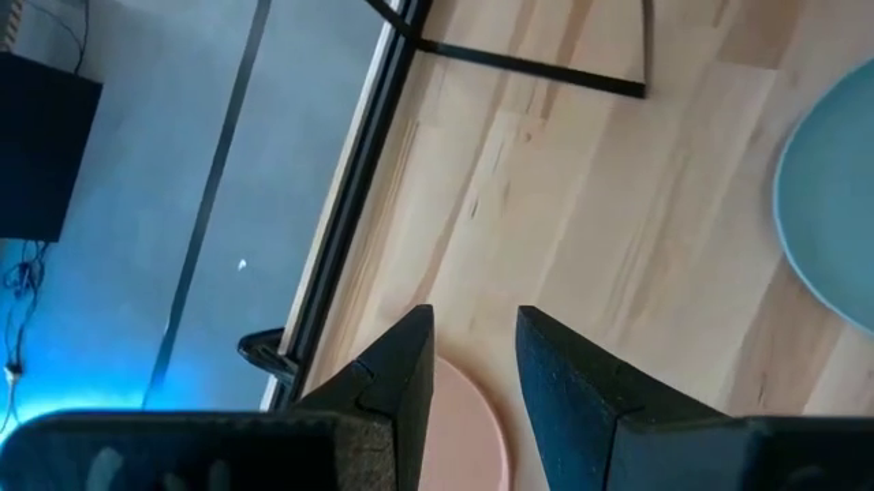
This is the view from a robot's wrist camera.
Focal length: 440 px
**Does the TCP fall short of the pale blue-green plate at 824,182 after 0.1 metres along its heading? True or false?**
true

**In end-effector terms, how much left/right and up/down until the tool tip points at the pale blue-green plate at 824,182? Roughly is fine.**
right 0.23 metres, up 0.00 metres

